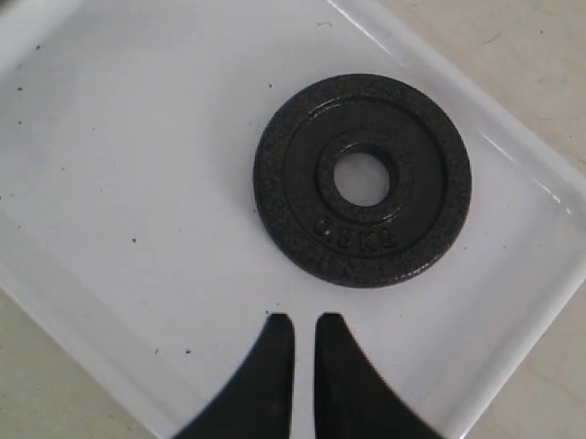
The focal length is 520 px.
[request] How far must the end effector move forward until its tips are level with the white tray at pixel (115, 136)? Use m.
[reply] Around 0.12 m.
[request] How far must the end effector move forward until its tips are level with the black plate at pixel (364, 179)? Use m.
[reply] Around 0.12 m.
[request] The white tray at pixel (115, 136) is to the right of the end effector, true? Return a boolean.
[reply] False
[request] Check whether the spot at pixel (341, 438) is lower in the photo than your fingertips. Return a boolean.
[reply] True.
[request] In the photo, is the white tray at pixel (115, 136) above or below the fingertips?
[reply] Above.
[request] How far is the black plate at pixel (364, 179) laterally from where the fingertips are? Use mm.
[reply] Right: 24 mm.
